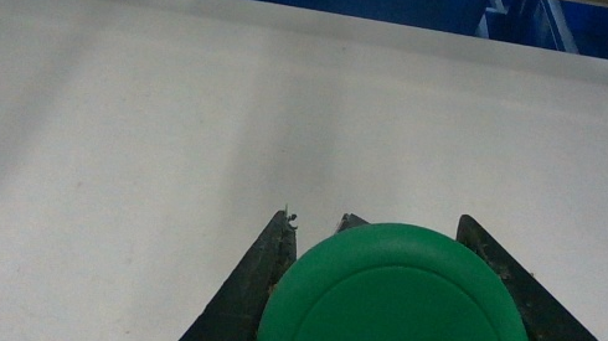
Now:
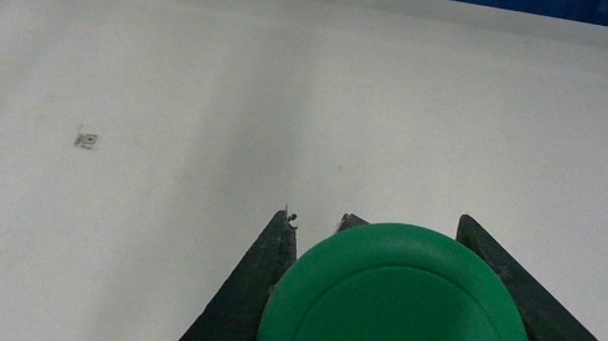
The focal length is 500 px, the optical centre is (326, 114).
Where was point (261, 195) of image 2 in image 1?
[205, 195]
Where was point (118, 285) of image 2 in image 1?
[53, 284]
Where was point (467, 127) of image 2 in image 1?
[419, 127]
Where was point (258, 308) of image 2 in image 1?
on the gripper
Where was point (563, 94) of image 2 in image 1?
[520, 95]
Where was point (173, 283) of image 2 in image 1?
[108, 282]
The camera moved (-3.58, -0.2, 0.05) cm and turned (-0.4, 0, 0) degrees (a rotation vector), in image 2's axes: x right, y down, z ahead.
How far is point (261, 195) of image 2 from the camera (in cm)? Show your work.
Same point in image 1: (205, 195)
Lens distortion: small
Corrected for the turn = (205, 195) rotated by (0.4, 0, 0) degrees = (205, 191)
Shift in x = 205 − 261 = -56 px
Pixels from centre = 205 − 326 = -121 px
Depth = (focal length × move right − pixels from centre × move ahead) / shift = (500 × (-3.58) − (-121) × 0.05) / (-56) = (-1790 − (-6.05)) / (-56) = -1783.95 / (-56) = 31.9 cm
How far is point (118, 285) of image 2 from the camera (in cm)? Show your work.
Same point in image 1: (53, 284)
Lens distortion: small
Corrected for the turn = (53, 284) rotated by (0.4, 0, 0) degrees = (54, 280)
Shift in x = 54 − 118 = -64 px
Pixels from centre = 54 − 326 = -272 px
Depth = (focal length × move right − pixels from centre × move ahead) / shift = (500 × (-3.58) − (-272) × 0.05) / (-64) = (-1790 − (-13.6)) / (-64) = -1776.4 / (-64) = 27.8 cm
